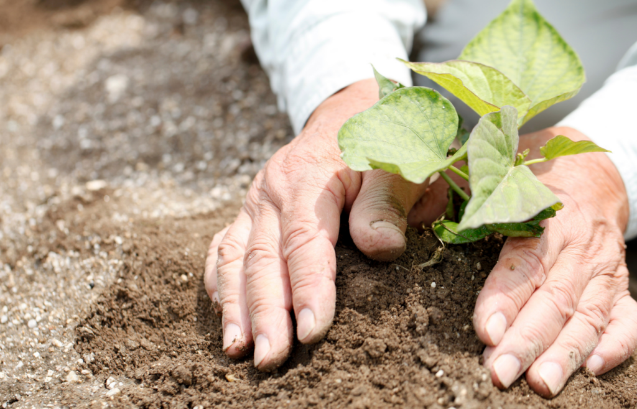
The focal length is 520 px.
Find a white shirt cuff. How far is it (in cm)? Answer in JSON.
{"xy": [339, 61], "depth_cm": 38.5}
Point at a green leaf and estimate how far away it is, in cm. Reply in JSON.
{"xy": [475, 84], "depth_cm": 27.2}
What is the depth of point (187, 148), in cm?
51.3
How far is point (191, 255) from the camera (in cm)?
36.1
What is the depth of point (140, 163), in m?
0.50
